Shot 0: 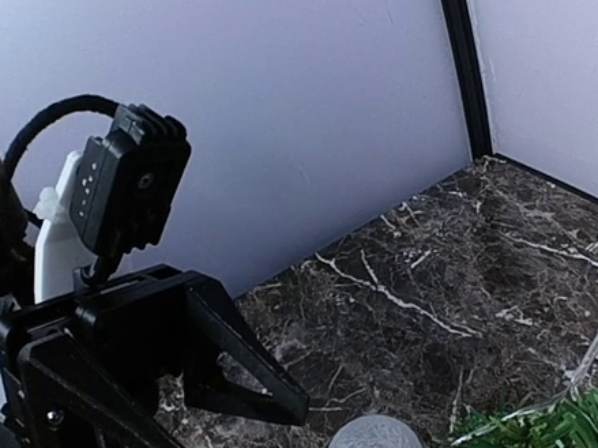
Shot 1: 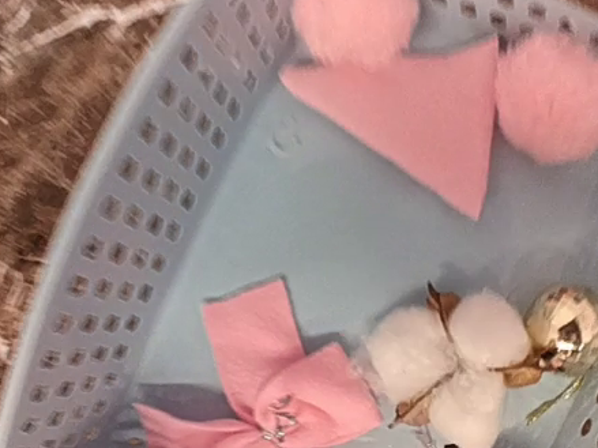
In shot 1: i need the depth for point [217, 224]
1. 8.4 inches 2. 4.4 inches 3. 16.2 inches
1. 8.4 inches
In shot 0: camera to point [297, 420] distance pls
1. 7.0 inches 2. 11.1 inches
1. 7.0 inches
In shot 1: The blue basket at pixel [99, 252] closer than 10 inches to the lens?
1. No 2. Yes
2. Yes
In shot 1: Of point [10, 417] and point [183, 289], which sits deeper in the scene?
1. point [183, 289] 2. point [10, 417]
1. point [183, 289]
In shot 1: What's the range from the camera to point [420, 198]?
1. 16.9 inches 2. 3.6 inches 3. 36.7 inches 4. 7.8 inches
4. 7.8 inches
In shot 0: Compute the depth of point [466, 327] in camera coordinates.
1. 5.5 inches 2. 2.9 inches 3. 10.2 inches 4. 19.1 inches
4. 19.1 inches
